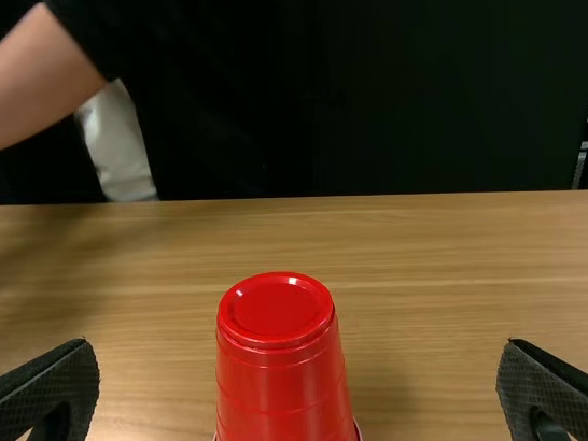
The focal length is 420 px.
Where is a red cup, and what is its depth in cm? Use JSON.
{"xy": [284, 412], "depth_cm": 21.2}
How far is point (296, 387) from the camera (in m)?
0.211
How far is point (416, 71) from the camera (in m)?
0.752
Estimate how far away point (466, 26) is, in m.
0.733
